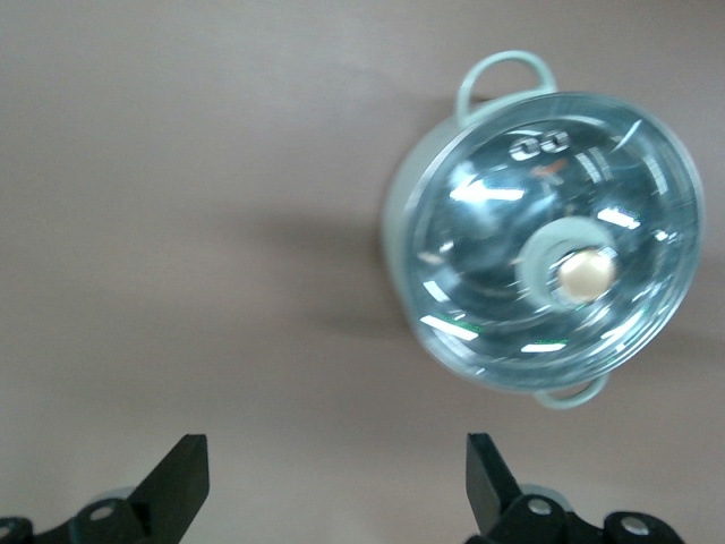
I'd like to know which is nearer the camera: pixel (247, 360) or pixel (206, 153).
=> Pixel (206, 153), I think.
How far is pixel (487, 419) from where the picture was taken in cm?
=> That's 55.1 cm.
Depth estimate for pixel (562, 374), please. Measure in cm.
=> Looks like 39.2 cm.
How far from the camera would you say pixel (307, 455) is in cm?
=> I'd say 55.3 cm.
